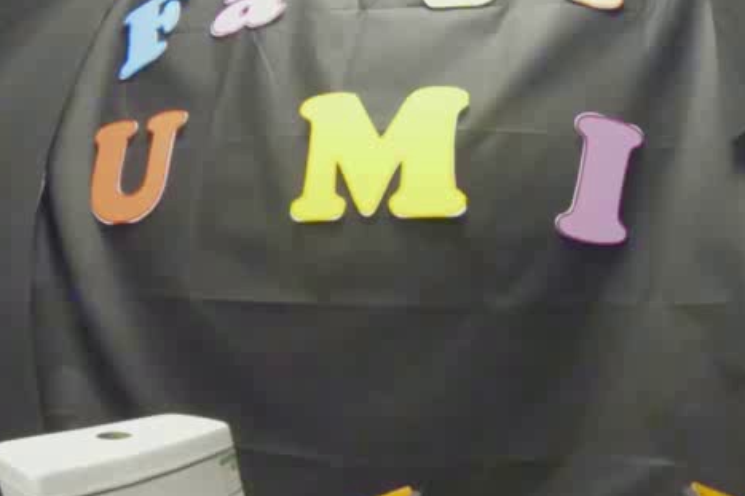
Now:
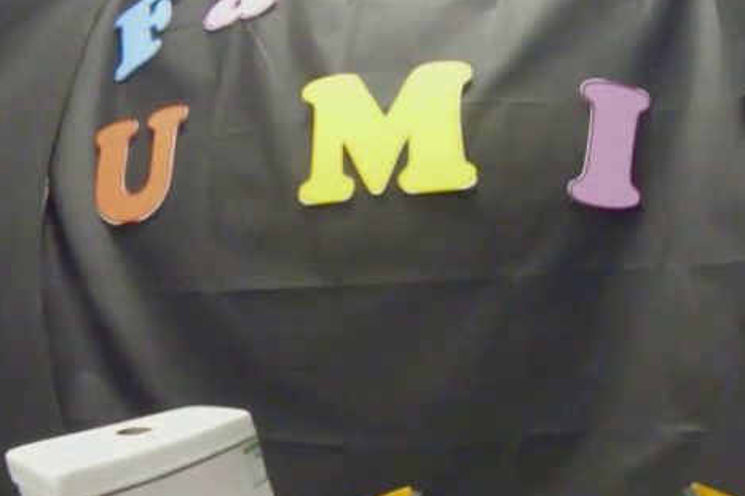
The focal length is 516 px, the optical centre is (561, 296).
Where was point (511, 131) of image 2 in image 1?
[503, 161]
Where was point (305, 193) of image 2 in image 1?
[296, 210]
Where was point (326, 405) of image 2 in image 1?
[304, 420]
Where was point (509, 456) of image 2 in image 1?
[481, 481]
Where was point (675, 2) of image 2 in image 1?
[676, 37]
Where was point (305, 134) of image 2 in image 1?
[301, 150]
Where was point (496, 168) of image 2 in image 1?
[486, 197]
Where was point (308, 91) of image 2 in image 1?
[307, 107]
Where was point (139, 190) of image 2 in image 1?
[134, 192]
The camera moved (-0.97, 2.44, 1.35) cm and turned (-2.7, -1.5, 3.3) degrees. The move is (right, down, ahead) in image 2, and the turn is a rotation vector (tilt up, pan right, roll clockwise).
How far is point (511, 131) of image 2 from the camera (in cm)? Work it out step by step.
Same point in image 1: (503, 161)
Lens distortion: too large to triangulate
Depth ~ 103.1 cm
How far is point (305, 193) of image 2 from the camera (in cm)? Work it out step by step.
Same point in image 1: (296, 210)
Lens distortion: too large to triangulate
Depth ~ 101.1 cm
